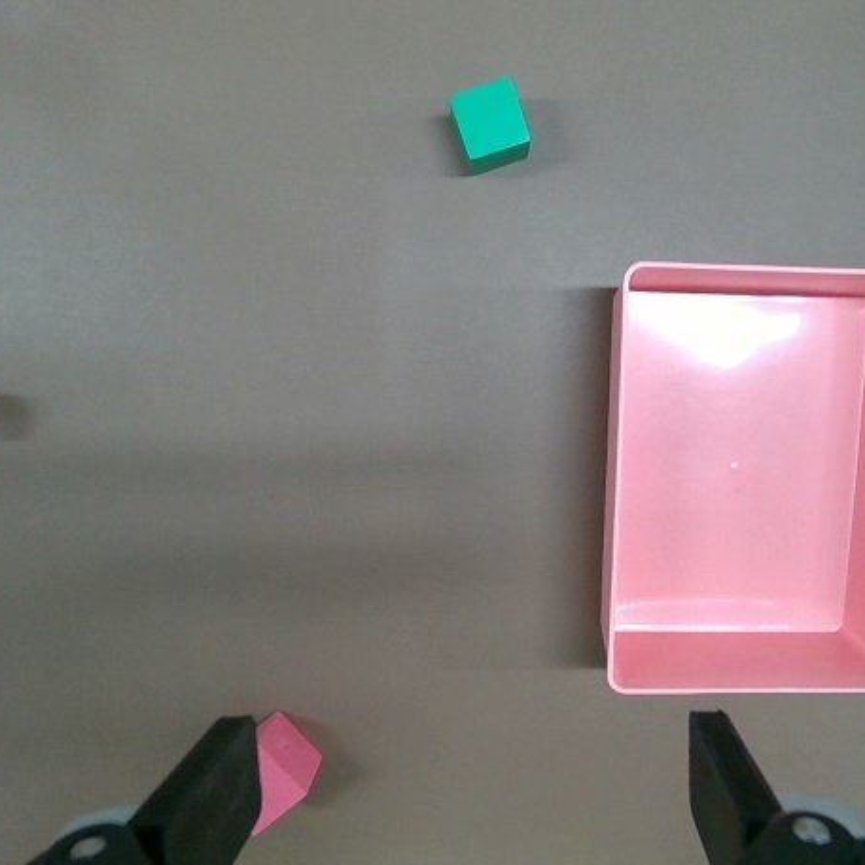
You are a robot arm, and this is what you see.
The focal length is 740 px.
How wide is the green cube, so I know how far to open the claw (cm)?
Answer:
5.3 centimetres
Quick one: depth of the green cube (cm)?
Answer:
54.3 centimetres
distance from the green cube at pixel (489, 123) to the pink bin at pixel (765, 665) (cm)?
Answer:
47.7 centimetres
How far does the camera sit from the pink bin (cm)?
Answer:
59.7 centimetres
